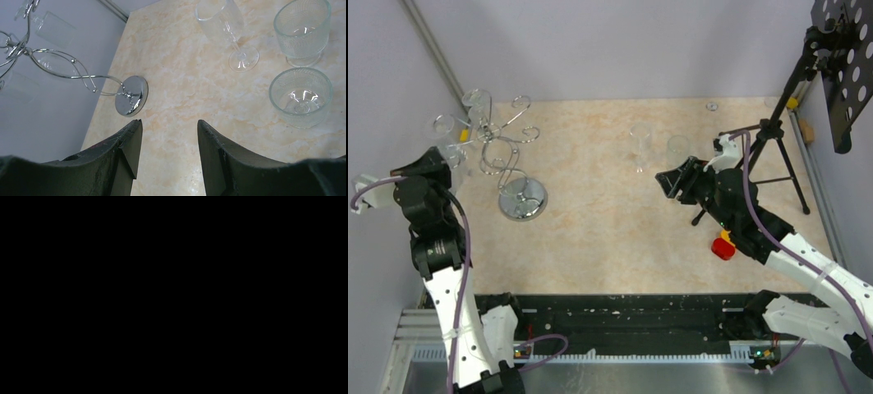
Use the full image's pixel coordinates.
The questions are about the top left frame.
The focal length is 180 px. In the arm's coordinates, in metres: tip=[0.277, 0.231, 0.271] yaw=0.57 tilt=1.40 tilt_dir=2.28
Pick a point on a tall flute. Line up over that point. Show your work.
Tall flute: at (228, 24)
Where the gripper would land: (250, 161)
Offset right in the picture ≈ 0.043 m, after correcting for the viewing angle (in raw pixels, the point is left of the landing spot)
Offset up in the picture ≈ 0.190 m
Picture right, in the arm's axes = (cos(yaw), sin(yaw)) = (cos(0.57), sin(0.57)) = (0.842, 0.540)
Picture up, in the arm's axes = (-sin(yaw), cos(yaw)) = (-0.540, 0.842)
Move = offset right × picture right + offset up × picture up = 0.043 × (0.842, 0.540) + 0.190 × (-0.540, 0.842) = (-0.066, 0.183) m
Target = tip + move = (0.277, 0.231) + (-0.066, 0.183) = (0.211, 0.414) m
Length of the move = √((-0.066)² + 0.183²) = 0.195 m
Lined up to begin with (within 0.02 m)? 0.195 ≥ 0.02, so no
